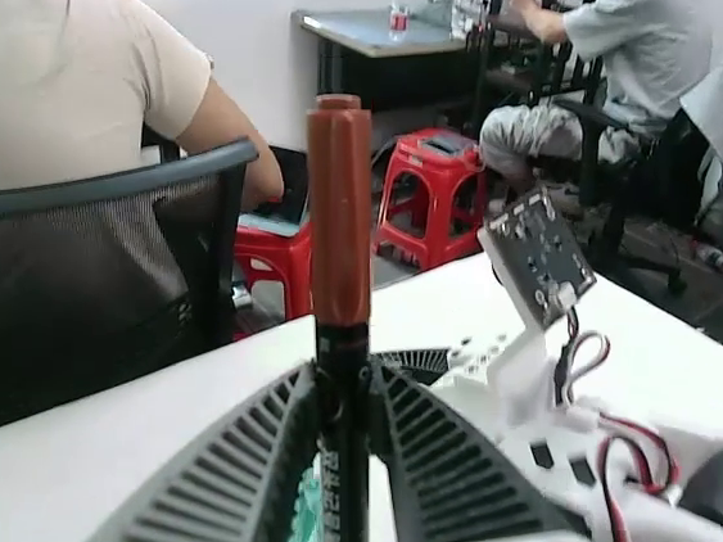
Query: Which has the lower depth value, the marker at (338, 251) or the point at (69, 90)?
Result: marker at (338, 251)
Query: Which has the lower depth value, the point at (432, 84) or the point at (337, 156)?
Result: point at (337, 156)
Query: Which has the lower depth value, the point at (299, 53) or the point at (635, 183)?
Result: point at (635, 183)
